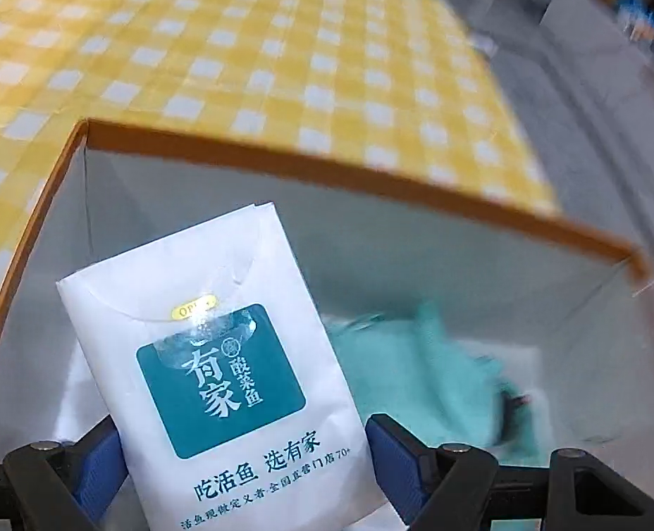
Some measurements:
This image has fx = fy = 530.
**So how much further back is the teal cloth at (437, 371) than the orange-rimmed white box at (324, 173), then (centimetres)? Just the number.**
3.7

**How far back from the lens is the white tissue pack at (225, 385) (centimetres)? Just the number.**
12.6

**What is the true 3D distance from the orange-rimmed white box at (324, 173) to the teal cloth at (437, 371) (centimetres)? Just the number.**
11.5

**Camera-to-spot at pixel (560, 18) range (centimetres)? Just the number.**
206.3

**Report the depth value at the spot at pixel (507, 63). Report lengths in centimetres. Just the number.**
172.5

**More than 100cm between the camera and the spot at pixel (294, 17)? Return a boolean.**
False

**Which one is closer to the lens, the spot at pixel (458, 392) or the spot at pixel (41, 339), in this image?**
spot at pixel (41, 339)

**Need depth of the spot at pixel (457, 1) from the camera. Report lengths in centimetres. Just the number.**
202.4

